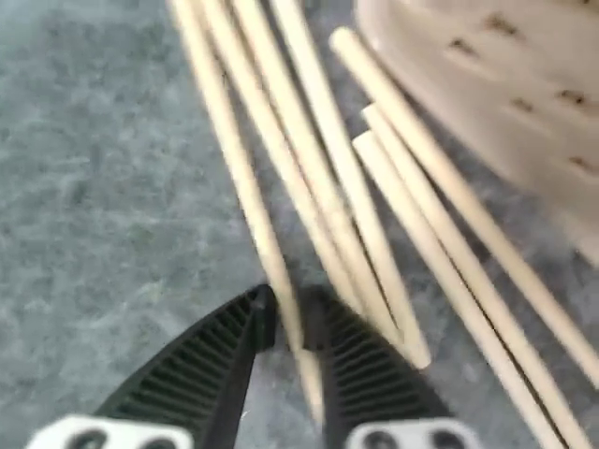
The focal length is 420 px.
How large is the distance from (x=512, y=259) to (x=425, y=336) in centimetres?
3.1

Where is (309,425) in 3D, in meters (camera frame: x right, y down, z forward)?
(0.000, 0.059, 0.125)

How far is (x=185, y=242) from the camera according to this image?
0.375ft

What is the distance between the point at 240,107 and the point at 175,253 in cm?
4.3

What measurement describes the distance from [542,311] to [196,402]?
0.297 ft

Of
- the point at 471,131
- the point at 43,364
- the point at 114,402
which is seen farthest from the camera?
the point at 43,364

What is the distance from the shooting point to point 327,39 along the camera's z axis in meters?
0.103

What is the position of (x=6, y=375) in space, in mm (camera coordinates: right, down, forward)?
(-89, 44, 124)

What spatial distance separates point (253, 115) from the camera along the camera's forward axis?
0.346 feet

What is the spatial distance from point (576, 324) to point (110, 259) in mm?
129

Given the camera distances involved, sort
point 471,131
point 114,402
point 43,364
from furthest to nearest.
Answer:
point 43,364
point 471,131
point 114,402

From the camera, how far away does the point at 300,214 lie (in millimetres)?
110

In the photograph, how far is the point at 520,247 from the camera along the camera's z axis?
112 millimetres

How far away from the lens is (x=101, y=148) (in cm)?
11.0

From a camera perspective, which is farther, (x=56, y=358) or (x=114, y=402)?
(x=56, y=358)

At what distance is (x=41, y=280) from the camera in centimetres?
11.7

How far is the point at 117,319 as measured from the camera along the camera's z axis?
119 millimetres

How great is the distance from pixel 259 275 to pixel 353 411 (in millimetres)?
45

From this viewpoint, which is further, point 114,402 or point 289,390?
point 289,390

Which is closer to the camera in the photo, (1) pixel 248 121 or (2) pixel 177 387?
(2) pixel 177 387

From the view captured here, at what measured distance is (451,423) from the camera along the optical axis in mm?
77

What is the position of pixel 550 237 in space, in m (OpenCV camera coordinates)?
(0.064, 0.003, 0.112)

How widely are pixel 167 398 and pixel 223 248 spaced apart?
0.138 feet
